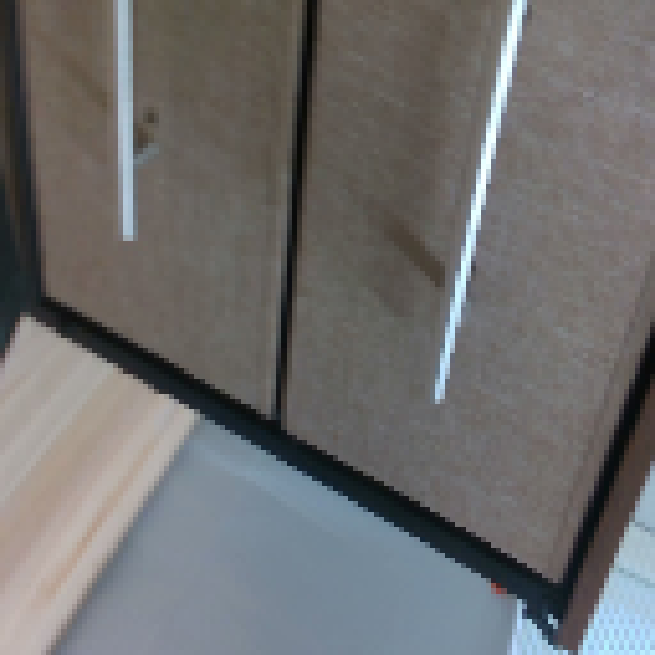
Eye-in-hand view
**What's the depth of the silvery handle located at x=478, y=212 in this frame, in m? No need to be exact. Answer in JSON.**
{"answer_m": 0.36}

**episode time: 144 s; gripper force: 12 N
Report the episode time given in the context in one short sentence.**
The episode time is 144 s.

**Point x=94, y=43: less than 0.3 m from camera? Answer in JSON.**
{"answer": false}

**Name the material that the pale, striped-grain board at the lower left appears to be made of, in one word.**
Wood

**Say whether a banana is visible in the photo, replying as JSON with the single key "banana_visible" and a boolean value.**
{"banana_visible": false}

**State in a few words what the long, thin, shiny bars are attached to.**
The brown panels

